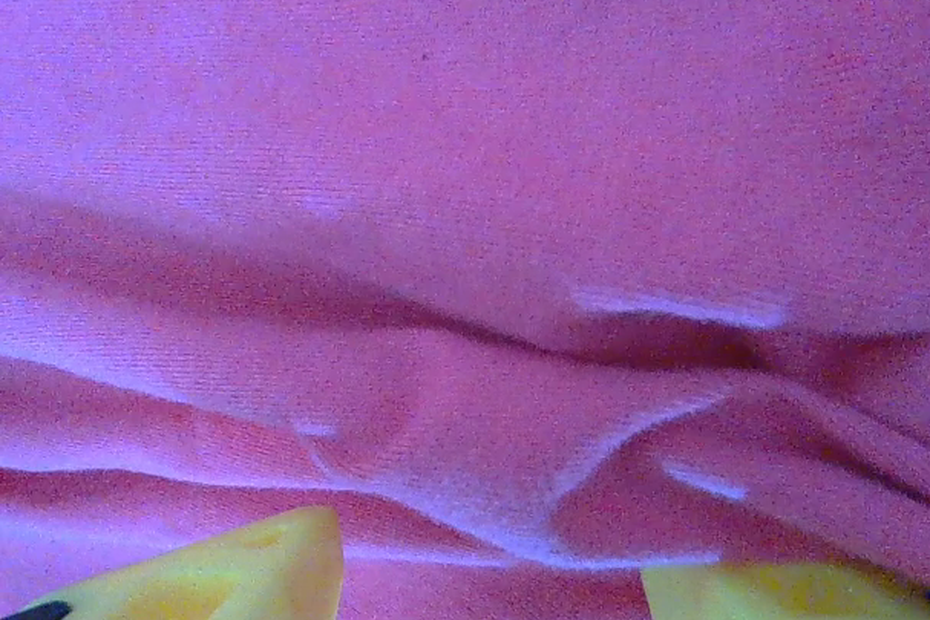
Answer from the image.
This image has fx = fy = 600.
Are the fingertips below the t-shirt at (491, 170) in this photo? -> Yes.
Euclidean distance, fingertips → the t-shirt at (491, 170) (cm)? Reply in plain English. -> The t-shirt at (491, 170) is located 5.6 cm from the end effector's fingertips.
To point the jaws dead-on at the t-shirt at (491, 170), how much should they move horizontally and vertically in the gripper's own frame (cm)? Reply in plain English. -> To center the t-shirt at (491, 170) on the tool axis, the gripper moves 0.1 cm to the left and 5.5 cm up.
